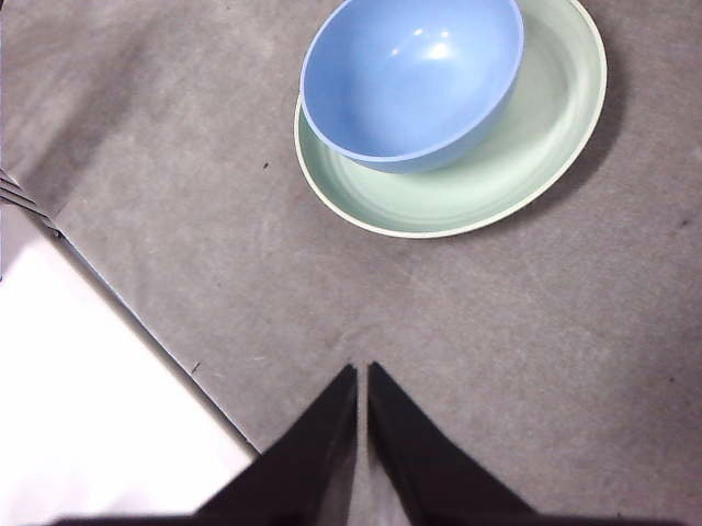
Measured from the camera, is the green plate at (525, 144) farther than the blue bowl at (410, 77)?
No
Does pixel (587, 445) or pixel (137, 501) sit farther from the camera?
Pixel (137, 501)
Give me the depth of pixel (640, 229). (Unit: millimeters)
275 millimeters
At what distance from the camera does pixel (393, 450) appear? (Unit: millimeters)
82 millimeters
